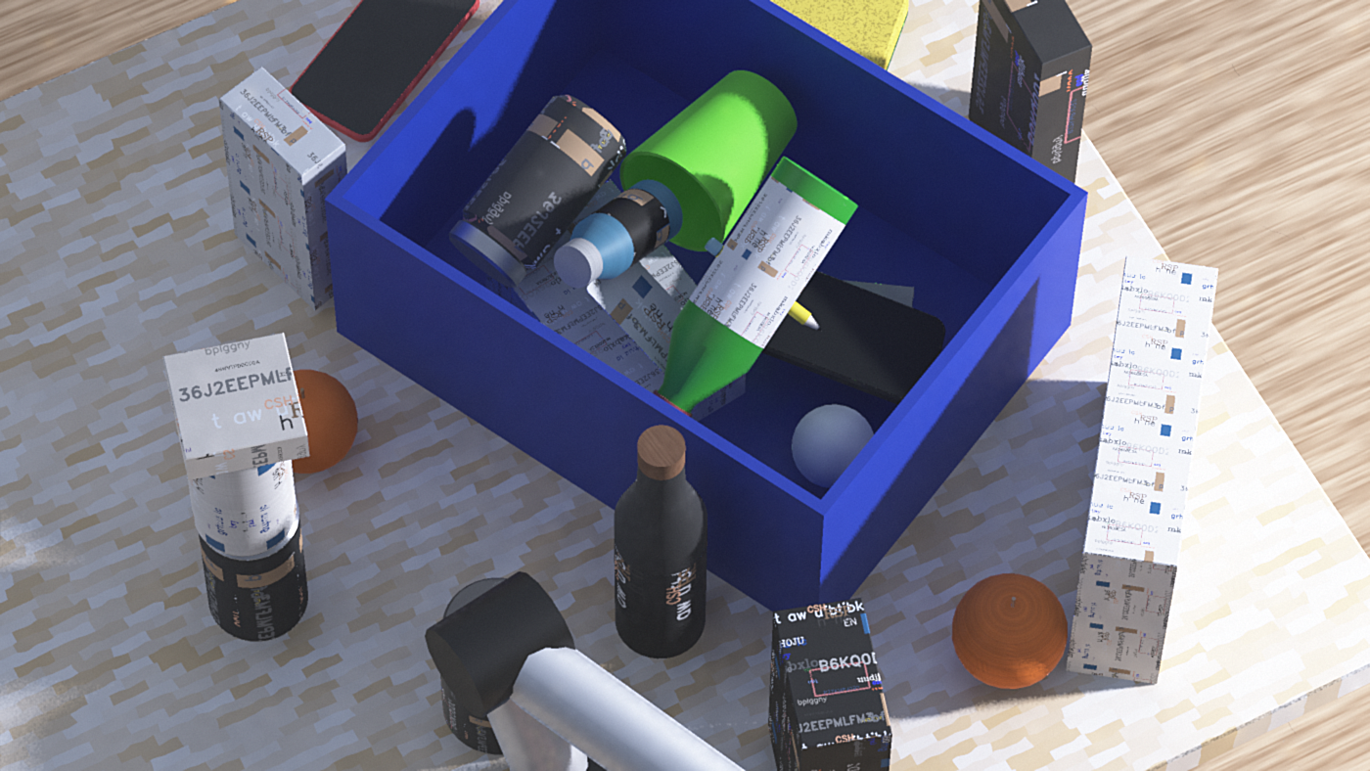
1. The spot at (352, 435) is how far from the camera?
12.1 ft.
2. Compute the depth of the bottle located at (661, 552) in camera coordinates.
11.5 ft.
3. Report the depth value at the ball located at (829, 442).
12.0 ft.
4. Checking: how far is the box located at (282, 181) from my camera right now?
12.0 ft.
